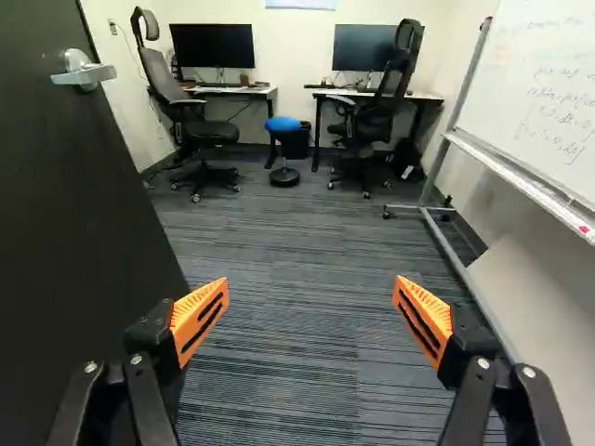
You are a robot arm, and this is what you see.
Tell me how far into the scene point x=382, y=400 sits, measured from the camera. I need it in centimeters. Number only.
=> 84
Who is nearer to the camera, the wheeled stand at x=426, y=195 or the dark door at x=85, y=222?
=> dark door
Please determine how far apart the dark door at x=85, y=222 and the blue stool at x=282, y=125 are. I need it in centimeters. Number only.
=> 164
The blue stool at x=282, y=125 — depth in centimeters? Number only.
=> 183
does point x=432, y=132 sit closer to the lens than point x=514, y=318 does
=> nope
Tell me by how much point x=101, y=23 is farther from the camera than point x=78, y=130. I need it in centimeters. Number only.
=> 118
how far away is point x=118, y=309 from the camera in this shot
I need it in centimeters. Number only.
=> 54
